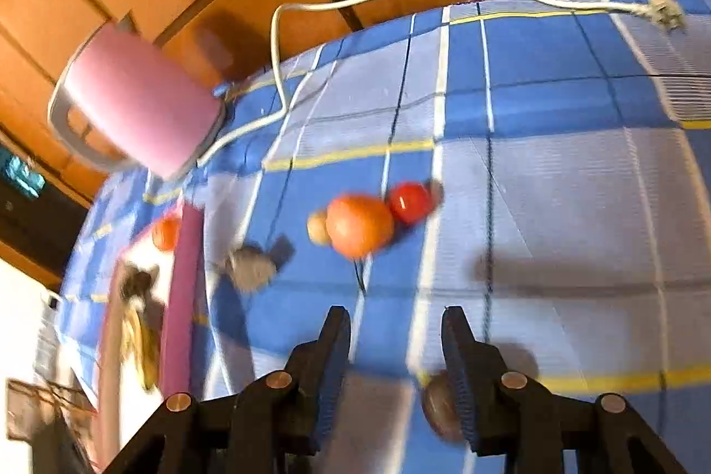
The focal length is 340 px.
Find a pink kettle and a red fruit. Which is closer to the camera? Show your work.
Pink kettle: pixel (131, 92), depth ≈ 29.1 cm
Red fruit: pixel (409, 199), depth ≈ 20.0 cm
Depths: 20.0 < 29.1
Closer to the camera: red fruit
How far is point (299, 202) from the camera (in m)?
0.263
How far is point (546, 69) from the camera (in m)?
0.224
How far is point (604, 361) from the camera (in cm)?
12.8
